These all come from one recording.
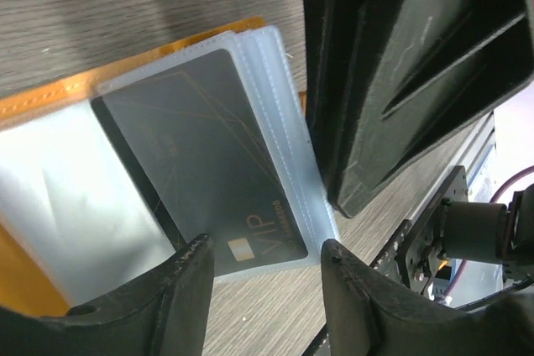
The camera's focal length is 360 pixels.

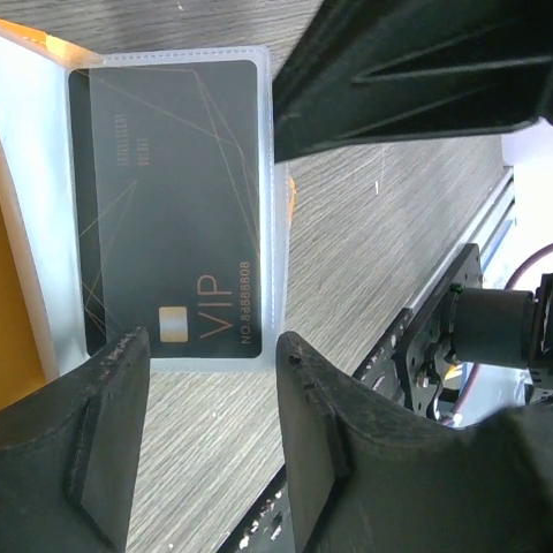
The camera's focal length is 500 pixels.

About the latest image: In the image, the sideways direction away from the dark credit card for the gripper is right.
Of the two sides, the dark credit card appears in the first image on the left.
